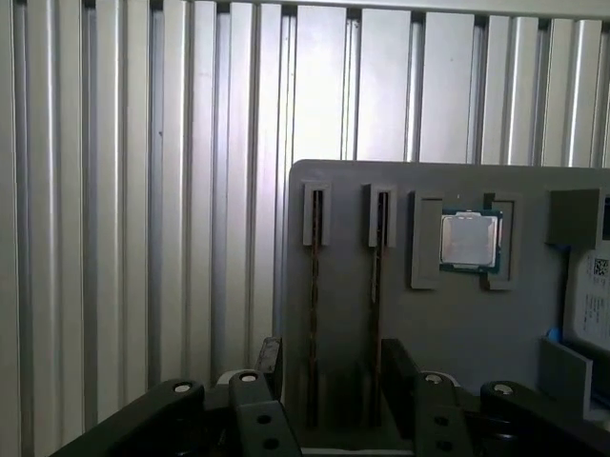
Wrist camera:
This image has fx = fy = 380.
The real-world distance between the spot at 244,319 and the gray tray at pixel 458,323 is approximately 5 in.
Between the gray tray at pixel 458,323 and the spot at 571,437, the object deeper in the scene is the gray tray at pixel 458,323.
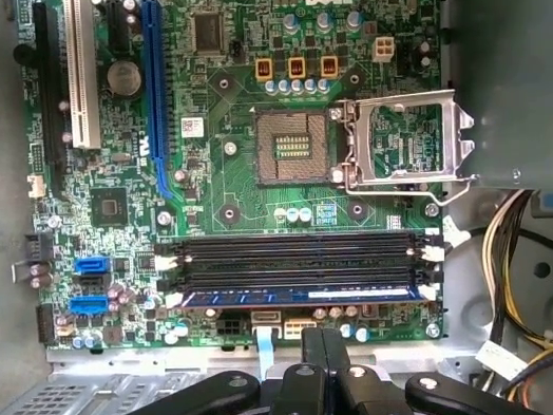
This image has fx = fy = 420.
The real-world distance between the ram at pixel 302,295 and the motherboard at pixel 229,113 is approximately 4 in.
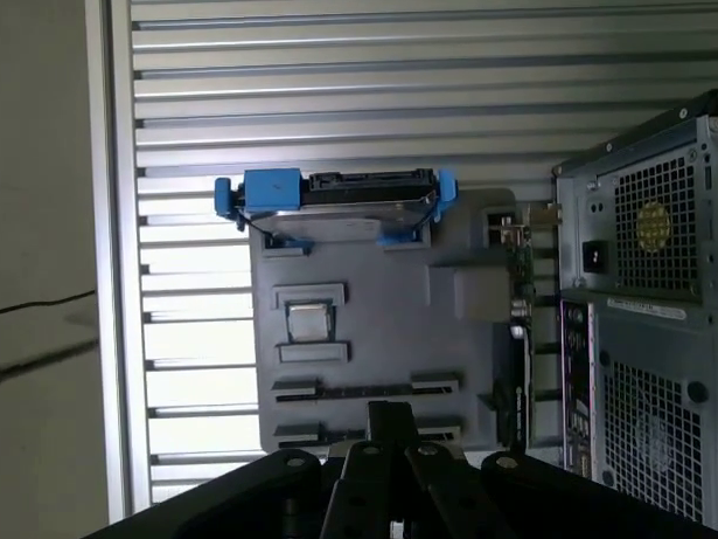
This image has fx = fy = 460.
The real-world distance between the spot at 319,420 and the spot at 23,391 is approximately 45 in.
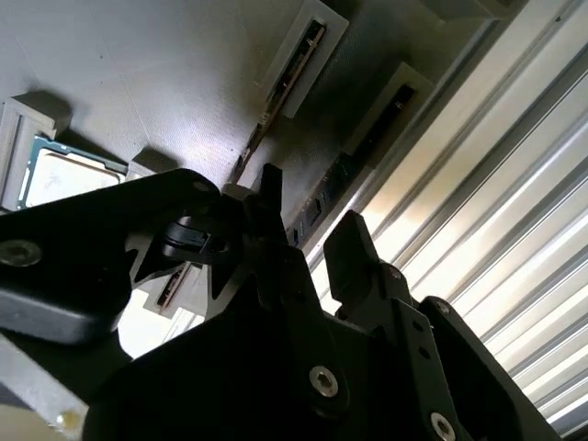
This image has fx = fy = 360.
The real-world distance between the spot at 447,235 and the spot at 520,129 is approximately 2 in.
